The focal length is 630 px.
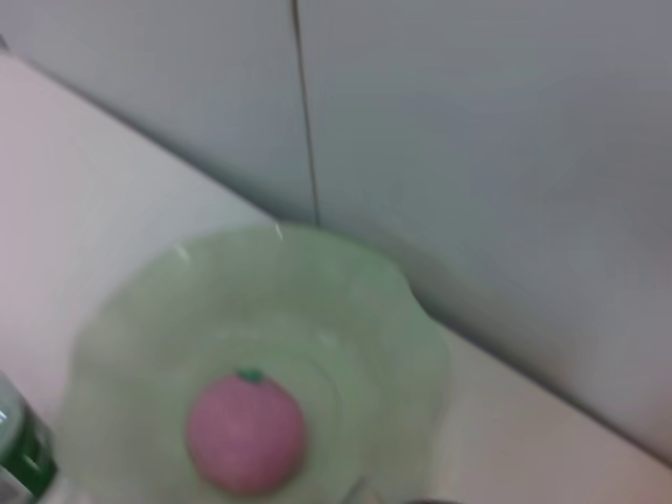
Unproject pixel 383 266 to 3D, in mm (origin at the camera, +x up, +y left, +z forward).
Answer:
(-8, -26, 406)

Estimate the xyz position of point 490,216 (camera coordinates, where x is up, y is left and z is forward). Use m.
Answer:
(0.021, -0.084, 0.361)

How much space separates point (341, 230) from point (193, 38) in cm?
17.0

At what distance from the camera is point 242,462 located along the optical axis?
13.07 inches

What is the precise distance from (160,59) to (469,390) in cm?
33.2

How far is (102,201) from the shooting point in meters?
0.524

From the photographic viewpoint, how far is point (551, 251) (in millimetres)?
346

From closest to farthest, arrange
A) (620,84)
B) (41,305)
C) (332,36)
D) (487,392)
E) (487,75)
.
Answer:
1. (620,84)
2. (487,75)
3. (332,36)
4. (487,392)
5. (41,305)

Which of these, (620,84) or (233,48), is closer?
(620,84)

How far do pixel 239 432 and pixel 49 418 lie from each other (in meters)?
0.148

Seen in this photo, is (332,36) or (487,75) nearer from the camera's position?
(487,75)

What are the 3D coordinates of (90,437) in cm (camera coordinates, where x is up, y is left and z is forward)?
(-9.9, 13.6, 34.7)

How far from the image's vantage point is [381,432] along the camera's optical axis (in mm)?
377

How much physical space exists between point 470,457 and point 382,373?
7.1 centimetres

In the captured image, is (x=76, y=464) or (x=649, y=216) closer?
(x=649, y=216)

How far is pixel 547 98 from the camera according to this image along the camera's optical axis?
291mm

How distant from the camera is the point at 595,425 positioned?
392mm

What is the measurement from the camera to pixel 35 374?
0.424m

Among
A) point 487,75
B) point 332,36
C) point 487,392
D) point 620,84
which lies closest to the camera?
point 620,84

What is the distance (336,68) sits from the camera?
0.374m

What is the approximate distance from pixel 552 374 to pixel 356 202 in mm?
172

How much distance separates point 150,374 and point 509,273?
0.228 m

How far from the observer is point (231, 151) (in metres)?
0.511
